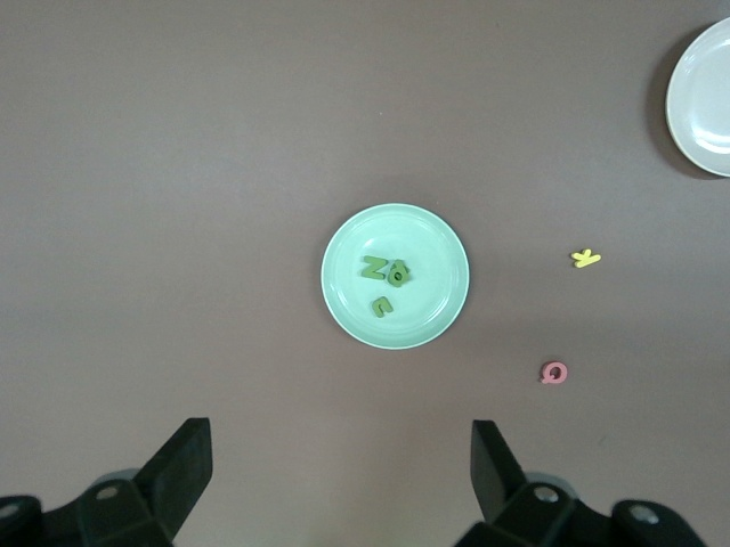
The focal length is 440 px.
In camera coordinates, the spot at pixel (x=323, y=483) has a depth of 68 centimetres.
The Euclidean distance from the spot at pixel (x=195, y=161) to the spot at pixel (x=504, y=268) measures 46 centimetres.
Measured from the camera, the spot at pixel (x=412, y=382) is 65 centimetres away.
Taking depth into account, the spot at pixel (x=412, y=382) and the spot at pixel (x=241, y=443) are 28 centimetres apart.
The estimated depth of the spot at pixel (x=504, y=268) from the camera is 62 centimetres.
Measured from the camera, the spot at pixel (x=355, y=199) is 61 centimetres away.
